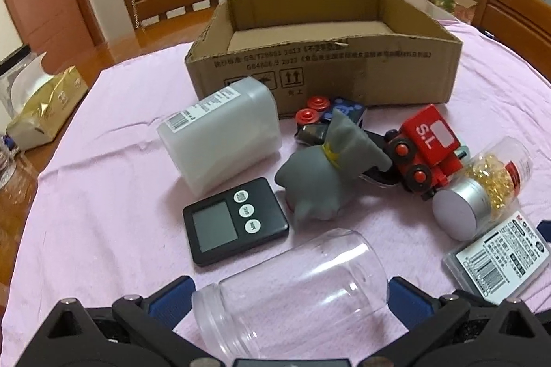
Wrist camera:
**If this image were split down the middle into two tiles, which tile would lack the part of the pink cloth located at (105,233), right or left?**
Right

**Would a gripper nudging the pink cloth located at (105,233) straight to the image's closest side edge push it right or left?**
Left

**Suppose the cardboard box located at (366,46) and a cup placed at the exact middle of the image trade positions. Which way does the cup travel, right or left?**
Right

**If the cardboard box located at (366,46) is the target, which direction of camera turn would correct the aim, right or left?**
Right

